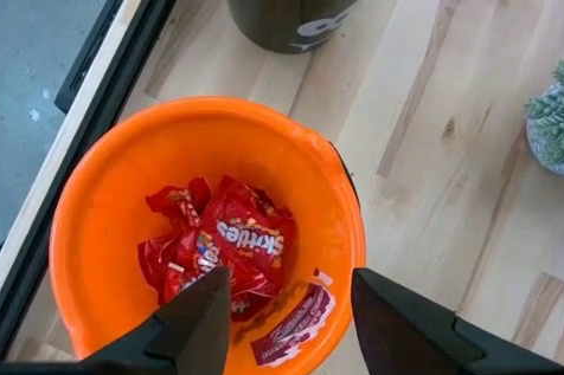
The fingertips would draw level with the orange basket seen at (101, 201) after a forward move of 11.5 centimetres.
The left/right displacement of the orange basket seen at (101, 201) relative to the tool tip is 10.1 centimetres to the left.
